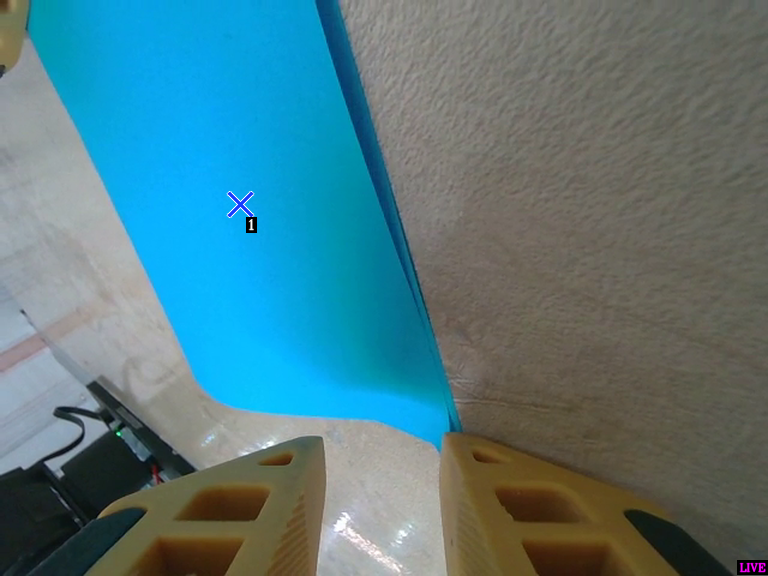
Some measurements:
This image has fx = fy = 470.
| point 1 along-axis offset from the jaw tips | 24 mm |
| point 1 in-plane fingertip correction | left 30 mm / up 44 mm |
